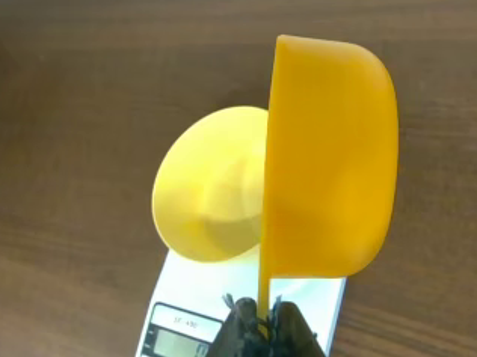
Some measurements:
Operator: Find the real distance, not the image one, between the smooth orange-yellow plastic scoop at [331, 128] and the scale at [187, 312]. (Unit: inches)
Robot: 12.6 inches
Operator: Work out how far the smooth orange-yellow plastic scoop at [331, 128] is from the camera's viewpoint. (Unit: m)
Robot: 0.102 metres
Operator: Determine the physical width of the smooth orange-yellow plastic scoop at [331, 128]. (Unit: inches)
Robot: 1.1 inches
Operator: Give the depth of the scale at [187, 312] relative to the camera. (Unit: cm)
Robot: 38.1 centimetres
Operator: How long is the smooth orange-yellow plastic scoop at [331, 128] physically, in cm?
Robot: 5.2 centimetres
